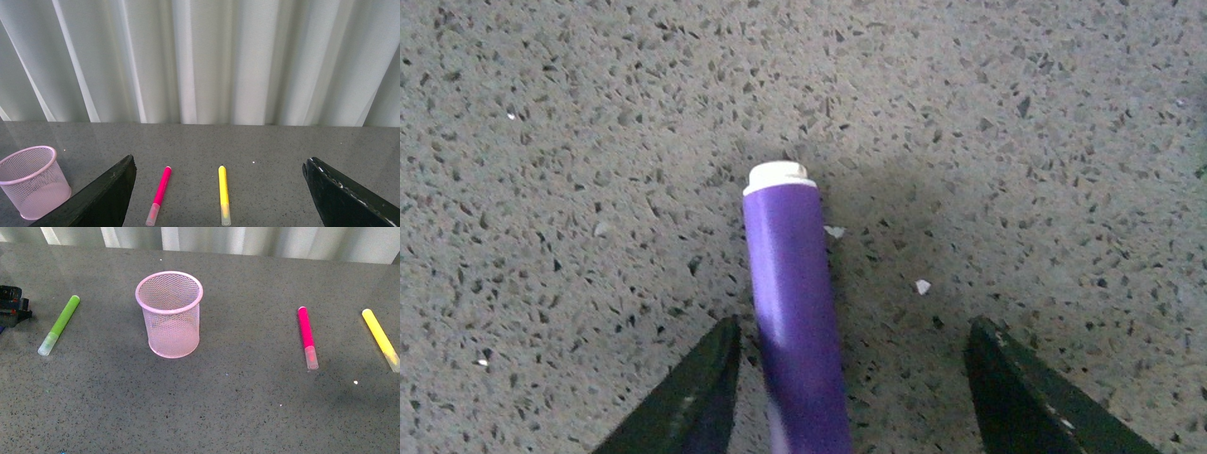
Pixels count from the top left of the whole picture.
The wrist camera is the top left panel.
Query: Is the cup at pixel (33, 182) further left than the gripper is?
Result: yes
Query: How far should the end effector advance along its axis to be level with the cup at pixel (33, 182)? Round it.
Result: It's 16 centimeters.
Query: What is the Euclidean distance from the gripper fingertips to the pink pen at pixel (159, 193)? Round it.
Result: Approximately 34 centimeters.
